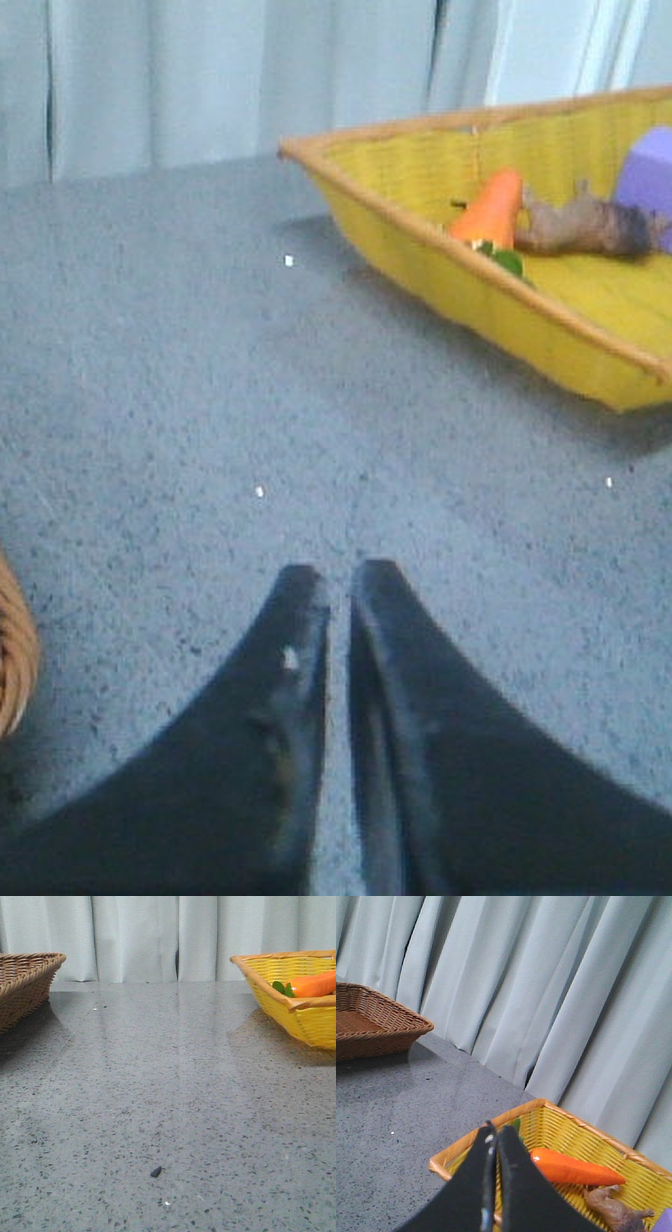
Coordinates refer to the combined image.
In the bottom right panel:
Say the depth of the yellow basket at (x=469, y=1157). I need it in meters. Just the number.
0.091
What's the camera depth reading for the brown wicker basket at (x=376, y=1039) (meters)? Just the number.
0.566
What depth does the camera see point (x=660, y=1183) at (meters)? Just the number.
0.477
